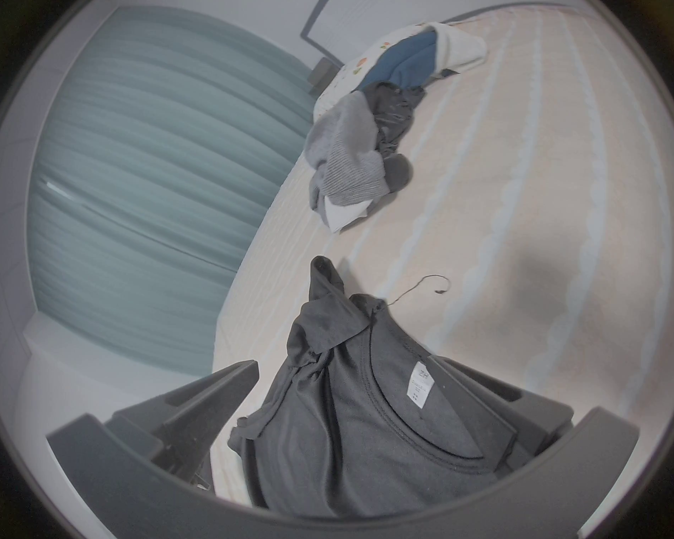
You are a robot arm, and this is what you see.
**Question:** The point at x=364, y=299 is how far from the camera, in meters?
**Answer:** Approx. 0.198 meters.

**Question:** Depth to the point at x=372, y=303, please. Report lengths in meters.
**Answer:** Approx. 0.188 meters.

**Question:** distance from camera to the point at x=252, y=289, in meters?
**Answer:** Approx. 0.631 meters.

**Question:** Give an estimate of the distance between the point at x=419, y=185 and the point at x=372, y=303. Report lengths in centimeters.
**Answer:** Approx. 15.4 centimeters.

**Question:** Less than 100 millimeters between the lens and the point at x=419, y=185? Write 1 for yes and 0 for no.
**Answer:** 0

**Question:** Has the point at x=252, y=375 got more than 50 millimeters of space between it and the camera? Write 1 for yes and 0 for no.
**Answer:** 1

